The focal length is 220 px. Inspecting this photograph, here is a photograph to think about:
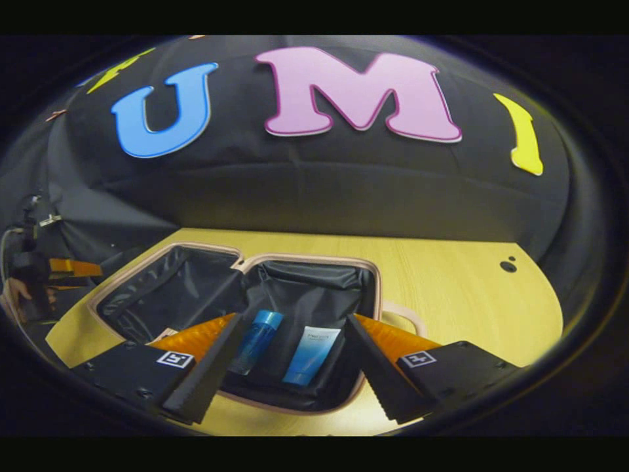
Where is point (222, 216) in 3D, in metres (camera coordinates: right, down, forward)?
(-0.236, -0.060, 0.497)

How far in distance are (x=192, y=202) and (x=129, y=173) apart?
0.246 metres

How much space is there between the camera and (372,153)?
1.149 ft

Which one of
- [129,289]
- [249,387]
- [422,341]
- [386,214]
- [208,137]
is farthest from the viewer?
[386,214]

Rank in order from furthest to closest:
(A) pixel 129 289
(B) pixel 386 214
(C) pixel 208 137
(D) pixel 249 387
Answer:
(B) pixel 386 214 → (C) pixel 208 137 → (A) pixel 129 289 → (D) pixel 249 387

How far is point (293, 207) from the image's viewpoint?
45.9 cm

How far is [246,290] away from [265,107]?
0.374 meters

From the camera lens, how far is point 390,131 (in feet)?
1.034

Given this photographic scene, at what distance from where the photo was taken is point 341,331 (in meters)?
0.266

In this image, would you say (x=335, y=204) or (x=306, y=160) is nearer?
(x=306, y=160)

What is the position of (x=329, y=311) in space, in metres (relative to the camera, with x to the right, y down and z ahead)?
(0.027, 0.134, 0.309)

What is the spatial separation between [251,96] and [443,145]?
37.9cm

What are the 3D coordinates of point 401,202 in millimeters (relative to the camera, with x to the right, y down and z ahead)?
(191, -81, 419)

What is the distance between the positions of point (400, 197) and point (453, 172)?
14.3 cm

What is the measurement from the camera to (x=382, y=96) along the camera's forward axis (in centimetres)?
27.2

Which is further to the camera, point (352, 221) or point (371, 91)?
point (352, 221)

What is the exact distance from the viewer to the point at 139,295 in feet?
0.858

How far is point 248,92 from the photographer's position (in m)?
0.281

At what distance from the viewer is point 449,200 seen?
394 mm

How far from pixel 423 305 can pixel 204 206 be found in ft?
1.807

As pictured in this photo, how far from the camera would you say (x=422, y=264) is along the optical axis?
0.408m

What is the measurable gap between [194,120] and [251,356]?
1.610 feet

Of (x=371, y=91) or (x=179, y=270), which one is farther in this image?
(x=179, y=270)
